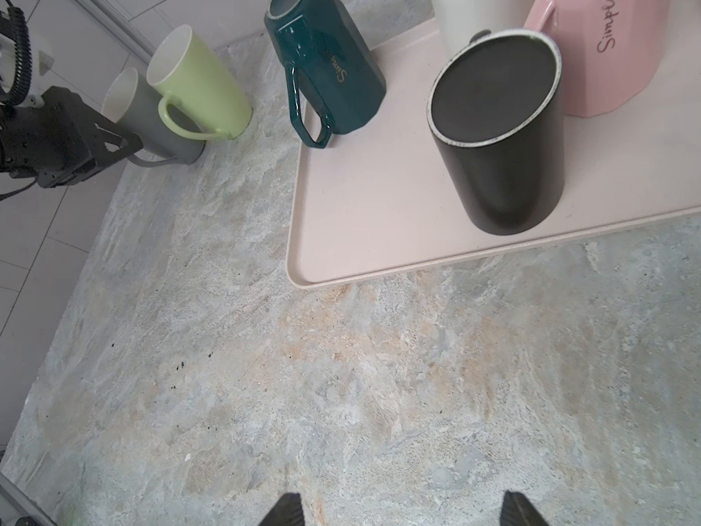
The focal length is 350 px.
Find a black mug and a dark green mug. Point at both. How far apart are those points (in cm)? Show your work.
Black mug: pixel (494, 102), depth ≈ 21.0 cm
Dark green mug: pixel (323, 52), depth ≈ 33.1 cm
Difference across the image ≈ 17.3 cm
Depth difference = 33.1 - 21.0 = 12.1 cm
Distance = sqrt(difference across the image^2 + depth difference^2) = sqrt(17.3^2 + 12.1^2) = 21.1 cm
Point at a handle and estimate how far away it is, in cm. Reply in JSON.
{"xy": [309, 140], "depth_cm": 39.4}
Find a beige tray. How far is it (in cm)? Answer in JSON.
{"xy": [669, 157], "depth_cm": 25.1}
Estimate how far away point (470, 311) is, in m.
0.29
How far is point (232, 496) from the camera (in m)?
0.34
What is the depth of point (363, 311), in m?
0.33
